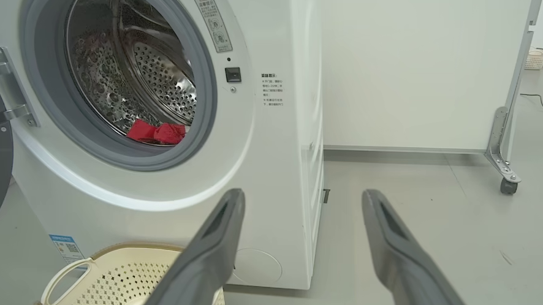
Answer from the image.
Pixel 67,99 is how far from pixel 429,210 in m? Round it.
0.86

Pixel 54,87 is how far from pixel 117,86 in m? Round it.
0.25

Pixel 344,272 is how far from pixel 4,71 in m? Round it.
0.70

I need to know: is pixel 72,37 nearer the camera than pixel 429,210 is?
yes

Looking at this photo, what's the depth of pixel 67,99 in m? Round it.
0.53

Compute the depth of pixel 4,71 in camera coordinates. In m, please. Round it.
0.48

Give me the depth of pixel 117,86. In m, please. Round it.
0.75

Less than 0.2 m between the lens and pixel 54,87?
no

